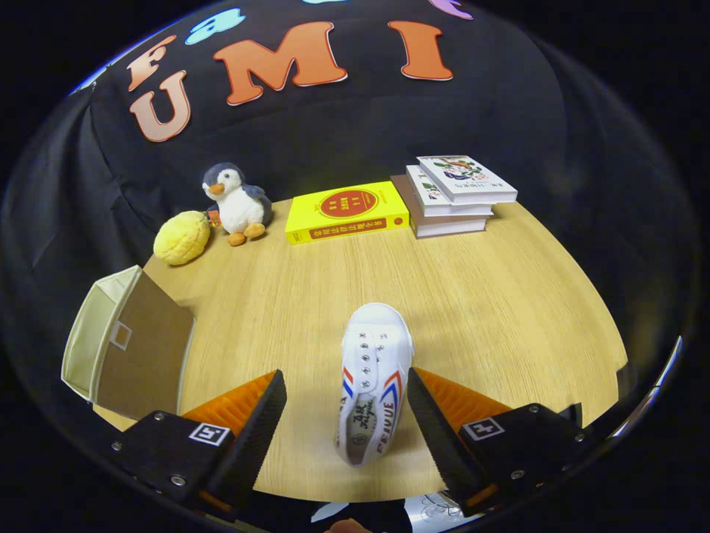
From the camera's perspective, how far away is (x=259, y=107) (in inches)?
20.79

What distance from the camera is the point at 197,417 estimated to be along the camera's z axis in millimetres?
72

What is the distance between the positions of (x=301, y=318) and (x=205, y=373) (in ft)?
0.648

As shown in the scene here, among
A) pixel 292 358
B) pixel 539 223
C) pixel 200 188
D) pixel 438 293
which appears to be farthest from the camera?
pixel 200 188

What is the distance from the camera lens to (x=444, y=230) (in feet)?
1.524

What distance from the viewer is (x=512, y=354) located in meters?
0.262

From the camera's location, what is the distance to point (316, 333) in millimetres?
342

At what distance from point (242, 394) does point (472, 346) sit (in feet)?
0.956

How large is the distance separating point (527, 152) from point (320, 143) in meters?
0.677

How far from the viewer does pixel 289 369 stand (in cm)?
30.1

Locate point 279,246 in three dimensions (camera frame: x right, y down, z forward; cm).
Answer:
(-16.6, -5.1, 52.0)

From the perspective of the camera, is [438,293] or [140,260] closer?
[438,293]

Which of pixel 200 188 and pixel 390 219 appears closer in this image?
pixel 390 219

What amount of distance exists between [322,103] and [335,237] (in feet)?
1.508

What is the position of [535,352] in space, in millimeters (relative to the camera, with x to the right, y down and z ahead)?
(259, 135, 253)

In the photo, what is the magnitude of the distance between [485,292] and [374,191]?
0.382 m

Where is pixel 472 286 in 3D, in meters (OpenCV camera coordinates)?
(0.192, 0.036, 0.361)

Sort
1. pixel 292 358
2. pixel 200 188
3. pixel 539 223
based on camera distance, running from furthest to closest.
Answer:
1. pixel 200 188
2. pixel 539 223
3. pixel 292 358

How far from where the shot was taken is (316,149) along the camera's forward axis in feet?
2.144

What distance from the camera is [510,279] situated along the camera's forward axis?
0.357 metres

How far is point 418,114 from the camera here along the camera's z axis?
542 mm

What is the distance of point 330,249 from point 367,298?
0.160 m

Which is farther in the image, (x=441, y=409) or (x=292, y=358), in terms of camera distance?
(x=292, y=358)
